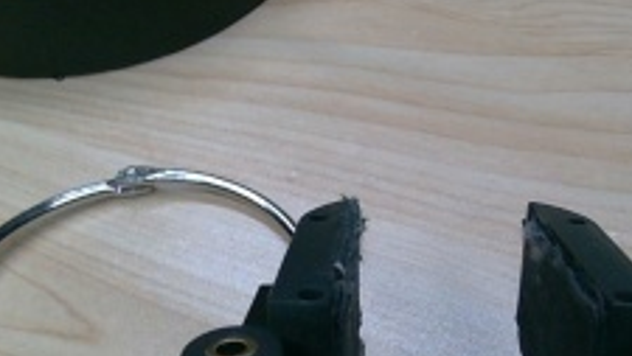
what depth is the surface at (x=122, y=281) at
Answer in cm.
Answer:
15.1
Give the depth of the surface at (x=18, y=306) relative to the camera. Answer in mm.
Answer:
149
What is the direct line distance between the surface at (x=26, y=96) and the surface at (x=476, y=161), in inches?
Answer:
5.3
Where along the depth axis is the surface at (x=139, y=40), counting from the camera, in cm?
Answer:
19.3
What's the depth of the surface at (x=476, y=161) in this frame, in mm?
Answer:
163
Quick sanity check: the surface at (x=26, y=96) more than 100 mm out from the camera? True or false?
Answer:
true
